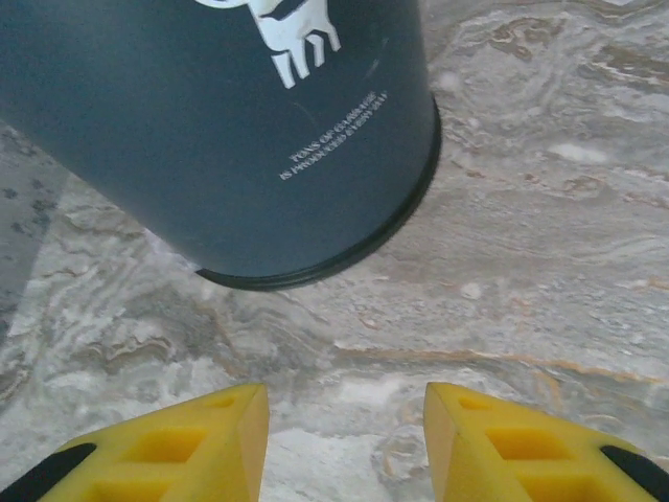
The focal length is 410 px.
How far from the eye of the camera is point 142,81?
0.134 meters

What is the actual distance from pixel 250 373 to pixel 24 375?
188 millimetres

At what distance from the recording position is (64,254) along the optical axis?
1.150 ft

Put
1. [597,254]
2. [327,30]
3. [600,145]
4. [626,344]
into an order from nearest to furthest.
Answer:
[327,30] → [626,344] → [597,254] → [600,145]

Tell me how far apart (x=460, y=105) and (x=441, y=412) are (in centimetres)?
27.2

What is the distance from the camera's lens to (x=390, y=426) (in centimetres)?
21.7

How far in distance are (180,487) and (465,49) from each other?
35.4cm

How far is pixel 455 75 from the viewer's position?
316mm

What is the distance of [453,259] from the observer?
249 millimetres

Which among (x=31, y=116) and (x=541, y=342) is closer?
(x=31, y=116)

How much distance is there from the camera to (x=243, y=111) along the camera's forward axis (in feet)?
0.507

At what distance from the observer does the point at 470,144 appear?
28.3 cm

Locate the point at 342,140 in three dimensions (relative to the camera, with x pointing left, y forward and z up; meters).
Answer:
(-0.001, 0.189, 0.051)

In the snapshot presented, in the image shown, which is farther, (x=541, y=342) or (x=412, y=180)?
(x=412, y=180)

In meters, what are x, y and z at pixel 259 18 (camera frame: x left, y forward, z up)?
(0.026, 0.132, 0.076)

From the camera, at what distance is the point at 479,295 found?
0.235 metres

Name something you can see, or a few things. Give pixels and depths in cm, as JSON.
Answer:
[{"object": "dark blue round bin", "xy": [209, 136], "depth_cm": 15.9}, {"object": "table", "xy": [544, 209], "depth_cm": 24.7}]

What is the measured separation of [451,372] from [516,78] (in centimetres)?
21.8
